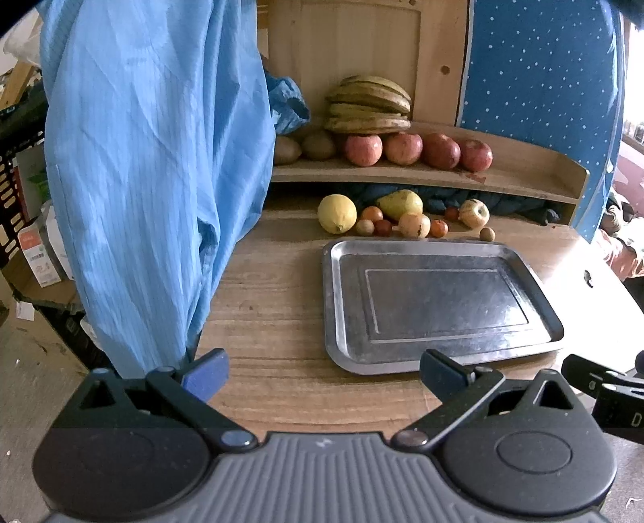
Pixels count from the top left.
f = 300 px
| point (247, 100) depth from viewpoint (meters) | 0.368 |
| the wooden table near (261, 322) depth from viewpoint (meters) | 0.310 |
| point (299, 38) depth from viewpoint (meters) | 0.386 |
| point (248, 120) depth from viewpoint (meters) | 0.371 |
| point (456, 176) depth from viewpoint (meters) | 0.461 |
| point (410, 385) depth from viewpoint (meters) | 0.255 |
